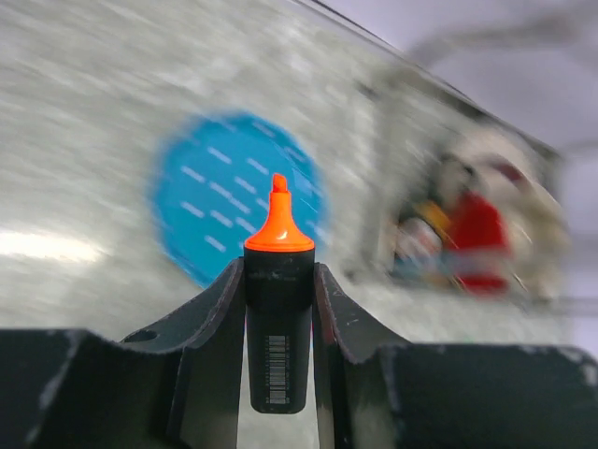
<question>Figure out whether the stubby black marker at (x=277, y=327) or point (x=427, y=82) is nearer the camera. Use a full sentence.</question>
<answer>In the depth comparison of point (x=427, y=82) and the stubby black marker at (x=277, y=327), the closer one is the stubby black marker at (x=277, y=327).</answer>
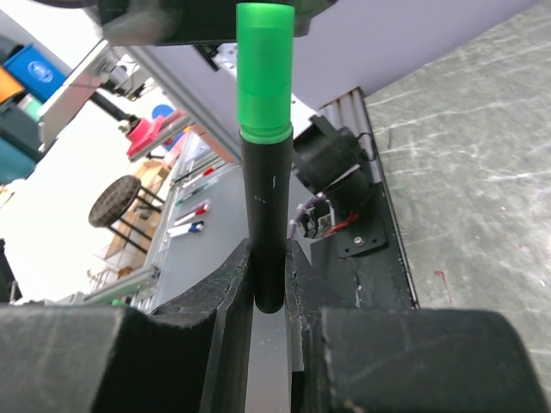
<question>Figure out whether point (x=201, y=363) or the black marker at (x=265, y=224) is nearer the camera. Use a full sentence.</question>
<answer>In the depth comparison of the black marker at (x=265, y=224) and point (x=201, y=363), the closer one is point (x=201, y=363).</answer>
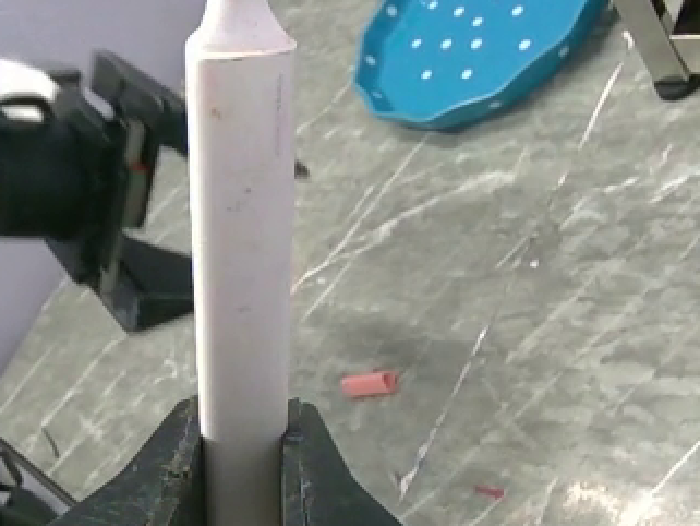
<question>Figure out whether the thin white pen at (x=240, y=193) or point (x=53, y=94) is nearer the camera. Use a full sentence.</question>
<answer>In the depth comparison of point (x=53, y=94) and the thin white pen at (x=240, y=193), the closer one is the thin white pen at (x=240, y=193).</answer>
